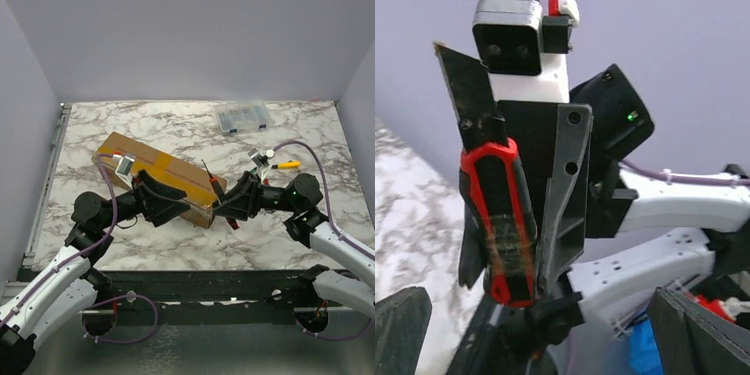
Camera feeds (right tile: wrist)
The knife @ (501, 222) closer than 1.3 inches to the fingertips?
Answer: No
